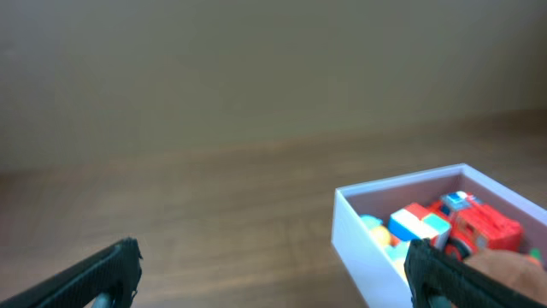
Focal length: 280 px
> Is the red toy truck inside 20 centimetres of the manipulator's finger tips?
[a] No [b] Yes
a
